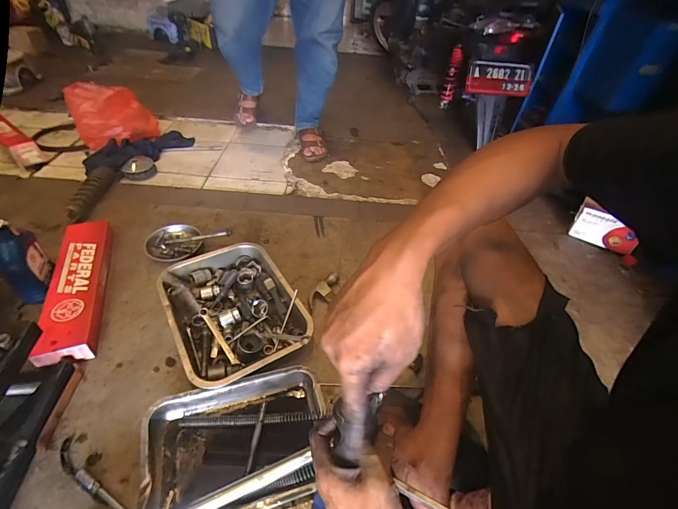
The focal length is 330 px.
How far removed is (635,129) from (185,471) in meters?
1.836

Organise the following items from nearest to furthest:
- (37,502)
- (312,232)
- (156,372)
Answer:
1. (37,502)
2. (156,372)
3. (312,232)

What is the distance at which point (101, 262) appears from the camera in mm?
888

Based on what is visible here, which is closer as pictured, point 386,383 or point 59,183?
point 386,383

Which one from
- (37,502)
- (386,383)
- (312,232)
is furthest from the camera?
(312,232)

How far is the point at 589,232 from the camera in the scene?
1163 millimetres

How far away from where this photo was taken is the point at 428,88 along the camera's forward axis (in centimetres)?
255.1

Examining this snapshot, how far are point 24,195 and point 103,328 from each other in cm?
81.2

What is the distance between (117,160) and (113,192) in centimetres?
27.6

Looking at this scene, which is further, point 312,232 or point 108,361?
point 312,232

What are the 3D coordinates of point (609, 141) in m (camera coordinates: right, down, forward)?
(1.082, -0.451, 1.337)

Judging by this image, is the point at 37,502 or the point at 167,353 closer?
the point at 37,502

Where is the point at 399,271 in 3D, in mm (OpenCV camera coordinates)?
(44, 12, 242)

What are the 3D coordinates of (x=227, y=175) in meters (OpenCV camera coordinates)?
(-0.462, -0.327, 1.379)

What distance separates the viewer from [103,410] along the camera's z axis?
63.8 cm

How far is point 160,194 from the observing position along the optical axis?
1.226m

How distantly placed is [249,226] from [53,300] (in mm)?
527

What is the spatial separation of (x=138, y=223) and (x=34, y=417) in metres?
0.659

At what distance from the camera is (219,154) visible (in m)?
1.552

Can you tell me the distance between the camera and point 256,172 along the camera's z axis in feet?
4.670

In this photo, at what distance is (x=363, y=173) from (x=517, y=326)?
113.9 centimetres

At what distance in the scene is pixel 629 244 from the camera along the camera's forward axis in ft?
3.704

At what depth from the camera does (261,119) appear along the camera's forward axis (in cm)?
189.1
